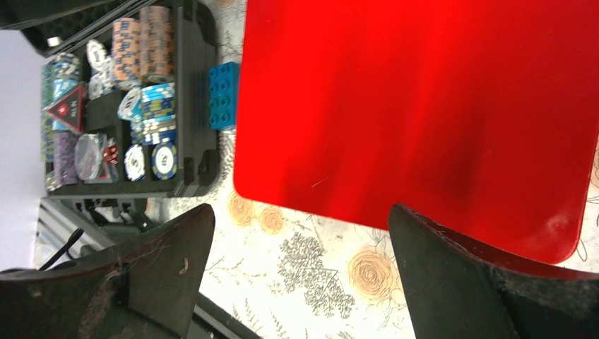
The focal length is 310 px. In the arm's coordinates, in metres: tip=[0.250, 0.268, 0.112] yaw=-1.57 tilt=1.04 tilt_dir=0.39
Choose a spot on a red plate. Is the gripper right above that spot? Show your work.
Red plate: pixel (419, 102)
Where the gripper would land: (338, 205)
Offset right in the picture ≈ 0.048 m
Offset up in the picture ≈ 0.055 m
Picture right, in the arm's axes = (cos(yaw), sin(yaw)) = (cos(-1.57), sin(-1.57)) = (0.001, -1.000)
Picture up, in the arm's axes = (-sin(yaw), cos(yaw)) = (1.000, 0.001)
Move = offset right × picture right + offset up × picture up = 0.048 × (0.001, -1.000) + 0.055 × (1.000, 0.001) = (0.055, -0.048) m
Goal = tip + move = (0.250, 0.268) + (0.055, -0.048) = (0.305, 0.220) m
Length of the move = √(0.055² + (-0.048)²) = 0.073 m
Lined up (within 0.02 m)? 0.073 ≥ 0.02, so no
